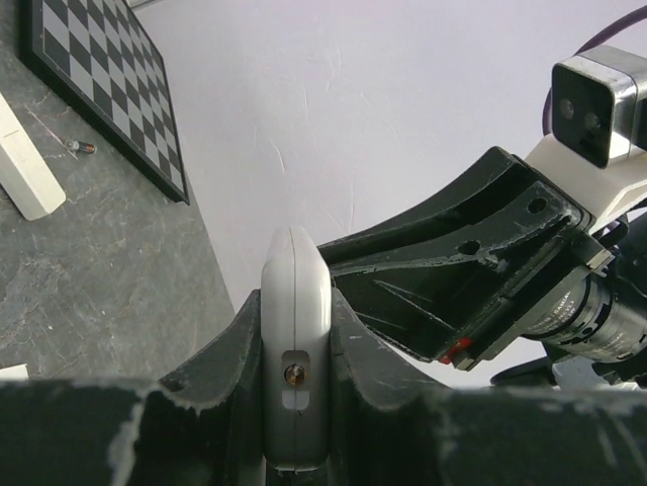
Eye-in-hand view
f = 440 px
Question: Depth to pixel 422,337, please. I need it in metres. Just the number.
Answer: 0.226

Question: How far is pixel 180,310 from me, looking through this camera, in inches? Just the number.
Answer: 21.6

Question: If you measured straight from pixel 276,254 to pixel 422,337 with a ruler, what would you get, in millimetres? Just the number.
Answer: 141

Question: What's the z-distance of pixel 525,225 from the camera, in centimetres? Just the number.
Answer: 19.5

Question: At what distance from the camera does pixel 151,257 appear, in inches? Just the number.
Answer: 20.2

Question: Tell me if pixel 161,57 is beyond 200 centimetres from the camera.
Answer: No.

